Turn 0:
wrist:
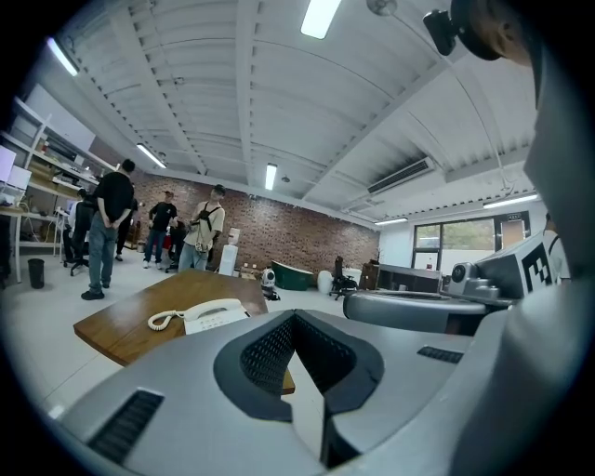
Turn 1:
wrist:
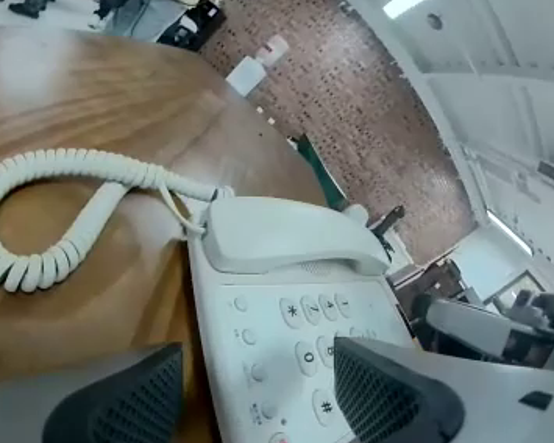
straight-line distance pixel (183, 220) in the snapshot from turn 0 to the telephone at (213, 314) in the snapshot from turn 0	397 cm
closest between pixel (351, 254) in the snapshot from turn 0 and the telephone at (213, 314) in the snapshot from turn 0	the telephone at (213, 314) in the snapshot from turn 0
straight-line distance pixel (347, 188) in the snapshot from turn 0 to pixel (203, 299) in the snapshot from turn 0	342 cm
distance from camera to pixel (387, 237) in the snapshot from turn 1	378 cm
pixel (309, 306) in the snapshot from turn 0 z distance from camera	249 cm
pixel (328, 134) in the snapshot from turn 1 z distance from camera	327 cm
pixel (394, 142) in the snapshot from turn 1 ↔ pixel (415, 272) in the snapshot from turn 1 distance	237 cm
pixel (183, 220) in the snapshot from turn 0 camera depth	314 cm
